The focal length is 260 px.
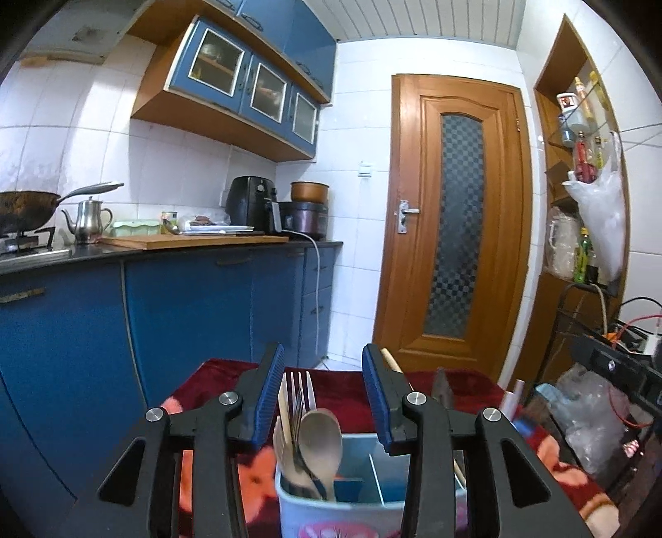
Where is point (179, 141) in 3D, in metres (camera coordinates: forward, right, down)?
(0.924, -0.689, -0.666)

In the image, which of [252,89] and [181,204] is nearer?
[252,89]

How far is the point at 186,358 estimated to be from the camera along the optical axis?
2.100 feet

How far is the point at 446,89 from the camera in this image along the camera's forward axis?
1.06 meters

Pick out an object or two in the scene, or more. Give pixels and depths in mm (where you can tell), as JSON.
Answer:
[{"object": "red-covered table", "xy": [343, 385], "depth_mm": 403}, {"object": "spoon", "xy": [320, 434], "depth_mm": 142}, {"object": "blue caddy", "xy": [289, 505]}]

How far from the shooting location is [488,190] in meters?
1.12

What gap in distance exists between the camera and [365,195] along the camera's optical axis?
1.44 meters

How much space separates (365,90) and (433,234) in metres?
1.05

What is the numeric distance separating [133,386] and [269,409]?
64.6cm

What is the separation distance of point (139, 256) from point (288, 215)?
974 mm

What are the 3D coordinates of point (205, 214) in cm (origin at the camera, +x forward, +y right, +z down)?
(118.7, -61.9, -35.5)

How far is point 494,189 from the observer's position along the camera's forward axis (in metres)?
1.11

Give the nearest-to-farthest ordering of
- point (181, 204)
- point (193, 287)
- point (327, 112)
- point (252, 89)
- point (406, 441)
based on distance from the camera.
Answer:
point (406, 441), point (193, 287), point (252, 89), point (181, 204), point (327, 112)

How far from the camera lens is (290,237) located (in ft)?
4.18

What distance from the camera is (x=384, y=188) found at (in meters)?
1.39

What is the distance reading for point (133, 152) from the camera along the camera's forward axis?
0.73 metres

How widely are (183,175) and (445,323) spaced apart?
1.57m

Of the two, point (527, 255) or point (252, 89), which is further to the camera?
point (527, 255)
